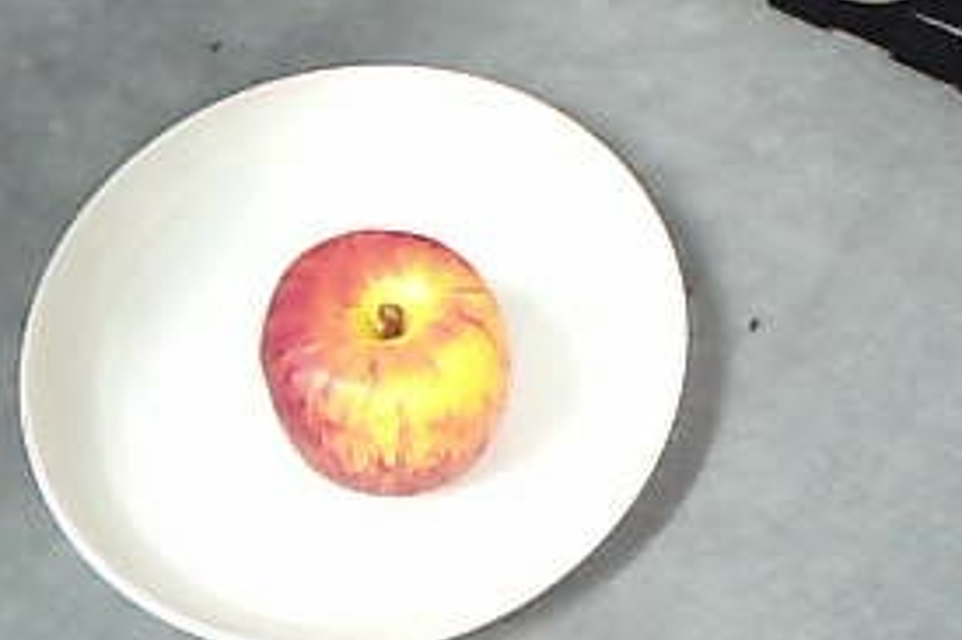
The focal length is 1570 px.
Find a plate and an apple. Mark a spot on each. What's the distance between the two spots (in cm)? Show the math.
Plate: at (169, 477), depth ~ 47.6 cm
Apple: at (379, 330), depth ~ 43.7 cm
Gap across the image ~ 8.2 cm
Depth gap = 47.6 - 43.7 = 3.9 cm
Total distance = sqrt(gap across the image**2 + depth gap**2) = sqrt(8.2**2 + 3.9**2) = 9.1 cm
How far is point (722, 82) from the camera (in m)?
0.54
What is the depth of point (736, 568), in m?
0.47
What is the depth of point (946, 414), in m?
0.49
